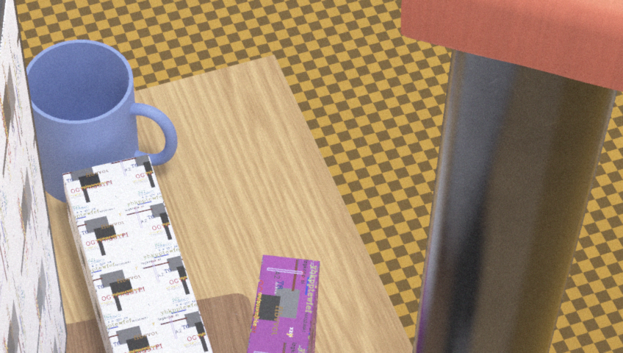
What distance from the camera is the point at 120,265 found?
130.9 centimetres

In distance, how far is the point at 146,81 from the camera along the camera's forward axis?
2.707 metres

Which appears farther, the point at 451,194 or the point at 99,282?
the point at 99,282

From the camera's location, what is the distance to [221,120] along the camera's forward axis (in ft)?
4.873

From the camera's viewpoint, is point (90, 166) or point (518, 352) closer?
point (518, 352)

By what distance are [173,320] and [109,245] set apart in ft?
0.276

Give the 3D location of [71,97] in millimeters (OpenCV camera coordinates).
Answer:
(-199, -66, 1442)

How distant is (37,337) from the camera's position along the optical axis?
1021 millimetres

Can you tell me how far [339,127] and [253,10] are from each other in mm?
276

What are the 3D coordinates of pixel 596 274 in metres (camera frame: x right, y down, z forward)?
(0.412, 0.142, 2.512)

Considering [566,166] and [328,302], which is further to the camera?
[328,302]

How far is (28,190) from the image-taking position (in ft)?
3.213

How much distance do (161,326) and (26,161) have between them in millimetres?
331

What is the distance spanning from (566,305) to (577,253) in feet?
0.309

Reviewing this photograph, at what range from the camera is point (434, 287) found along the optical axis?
34.59 inches

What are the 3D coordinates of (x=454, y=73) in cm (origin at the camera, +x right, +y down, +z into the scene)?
(6.2, -4.4, 75.0)

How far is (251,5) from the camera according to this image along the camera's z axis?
9.223ft

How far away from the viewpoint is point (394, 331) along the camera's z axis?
4.468 feet

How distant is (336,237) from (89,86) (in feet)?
0.787

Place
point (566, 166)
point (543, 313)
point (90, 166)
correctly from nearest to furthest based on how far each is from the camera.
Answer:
point (566, 166) → point (543, 313) → point (90, 166)

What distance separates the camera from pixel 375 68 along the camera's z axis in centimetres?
273.7

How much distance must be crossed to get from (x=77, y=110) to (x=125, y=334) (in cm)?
25.9

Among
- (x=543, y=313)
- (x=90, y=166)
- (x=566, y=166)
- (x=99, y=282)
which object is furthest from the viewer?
(x=90, y=166)
